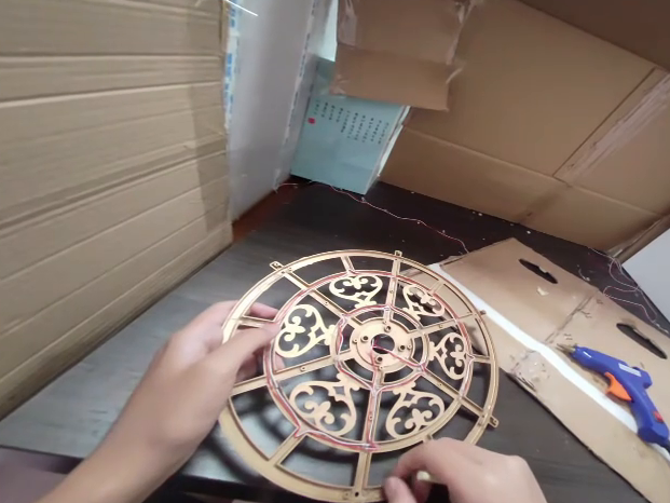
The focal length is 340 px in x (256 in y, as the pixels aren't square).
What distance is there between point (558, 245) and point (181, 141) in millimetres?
720

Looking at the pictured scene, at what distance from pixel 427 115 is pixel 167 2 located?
429 millimetres

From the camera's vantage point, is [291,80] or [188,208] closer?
[188,208]

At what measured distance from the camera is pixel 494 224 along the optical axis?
685mm

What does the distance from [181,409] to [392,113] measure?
1.684ft

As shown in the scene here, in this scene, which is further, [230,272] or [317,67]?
[317,67]

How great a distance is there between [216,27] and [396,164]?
446mm

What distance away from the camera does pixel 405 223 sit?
59.8cm

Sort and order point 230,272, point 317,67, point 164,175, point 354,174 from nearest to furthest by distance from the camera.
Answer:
point 164,175
point 230,272
point 317,67
point 354,174

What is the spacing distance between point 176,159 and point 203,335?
182 millimetres

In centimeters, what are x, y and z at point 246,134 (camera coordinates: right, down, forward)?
(-9.3, -17.3, 41.2)

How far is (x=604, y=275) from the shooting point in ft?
1.956

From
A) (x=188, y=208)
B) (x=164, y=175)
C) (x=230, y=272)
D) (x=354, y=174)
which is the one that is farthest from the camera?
(x=354, y=174)

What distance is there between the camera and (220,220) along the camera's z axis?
434 mm

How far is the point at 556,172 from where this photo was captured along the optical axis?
1.826 ft

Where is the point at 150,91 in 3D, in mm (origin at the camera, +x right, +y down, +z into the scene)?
(-116, -142, 262)

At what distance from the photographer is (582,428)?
31.8 cm

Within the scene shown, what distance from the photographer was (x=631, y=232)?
61.3 cm

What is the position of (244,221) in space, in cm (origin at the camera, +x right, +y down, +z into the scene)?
(-11.4, -5.7, 53.0)

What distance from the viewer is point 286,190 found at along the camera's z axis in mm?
640

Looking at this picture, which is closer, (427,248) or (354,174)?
(427,248)

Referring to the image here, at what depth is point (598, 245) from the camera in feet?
2.221

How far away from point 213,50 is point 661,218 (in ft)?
2.682
